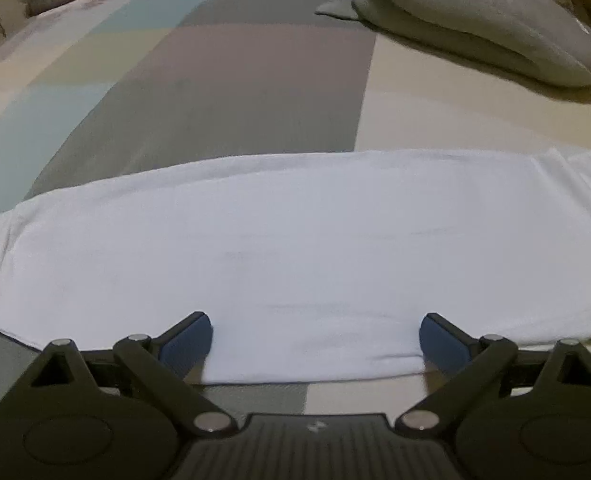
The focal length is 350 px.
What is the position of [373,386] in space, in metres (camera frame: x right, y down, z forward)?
(0.031, 0.060, 0.134)

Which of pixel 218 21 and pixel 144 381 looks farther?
pixel 218 21

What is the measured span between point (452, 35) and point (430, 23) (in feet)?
0.080

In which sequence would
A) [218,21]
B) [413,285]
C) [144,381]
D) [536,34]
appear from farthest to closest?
[218,21] → [536,34] → [413,285] → [144,381]

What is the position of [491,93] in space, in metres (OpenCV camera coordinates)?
(0.166, -0.125, 0.250)

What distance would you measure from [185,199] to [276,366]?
4.10 inches

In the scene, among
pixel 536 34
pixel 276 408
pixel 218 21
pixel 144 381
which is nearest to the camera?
pixel 144 381

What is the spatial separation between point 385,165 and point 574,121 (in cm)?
21.4

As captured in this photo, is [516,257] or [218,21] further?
[218,21]

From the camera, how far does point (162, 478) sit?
4.6 centimetres

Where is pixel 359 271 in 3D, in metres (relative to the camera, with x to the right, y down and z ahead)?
(0.030, 0.015, 0.162)

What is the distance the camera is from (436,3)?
0.242 m

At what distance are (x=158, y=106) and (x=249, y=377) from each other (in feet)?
0.708

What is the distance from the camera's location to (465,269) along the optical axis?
0.525 feet

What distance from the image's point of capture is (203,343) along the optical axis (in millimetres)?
134

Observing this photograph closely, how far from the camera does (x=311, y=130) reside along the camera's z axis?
0.221 metres

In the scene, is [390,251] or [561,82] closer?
[390,251]

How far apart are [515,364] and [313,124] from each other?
0.620ft

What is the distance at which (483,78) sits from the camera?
26.4cm

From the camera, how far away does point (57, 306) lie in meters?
0.155

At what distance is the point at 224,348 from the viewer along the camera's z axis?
0.473 feet

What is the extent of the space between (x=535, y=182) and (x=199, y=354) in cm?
22.0

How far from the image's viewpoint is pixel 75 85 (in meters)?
0.292
